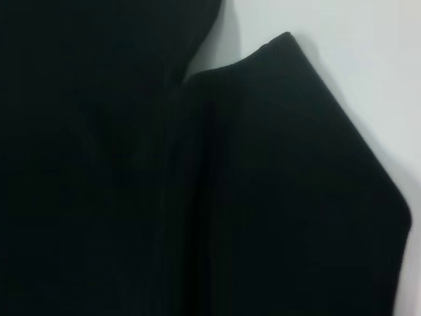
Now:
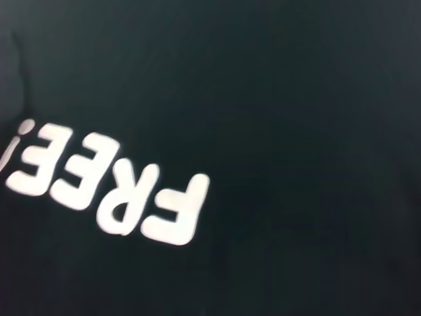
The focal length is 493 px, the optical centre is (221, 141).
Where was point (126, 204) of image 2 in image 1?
out of view
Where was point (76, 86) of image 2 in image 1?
out of view
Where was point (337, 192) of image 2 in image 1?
[45, 154]
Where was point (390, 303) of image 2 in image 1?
[104, 236]
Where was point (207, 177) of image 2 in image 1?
out of view
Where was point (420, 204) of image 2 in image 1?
[114, 134]
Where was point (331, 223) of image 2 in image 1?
[45, 186]
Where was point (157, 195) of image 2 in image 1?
out of view
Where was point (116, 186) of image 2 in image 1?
out of view
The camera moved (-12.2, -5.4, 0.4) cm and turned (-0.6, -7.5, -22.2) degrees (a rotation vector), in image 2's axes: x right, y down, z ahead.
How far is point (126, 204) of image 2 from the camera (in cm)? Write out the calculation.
In image 1: out of view, so can't triangulate
Depth by eye ≈ 31.8 cm
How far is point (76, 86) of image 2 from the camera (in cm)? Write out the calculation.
In image 1: out of view, so can't triangulate
Depth by eye ≈ 38.2 cm
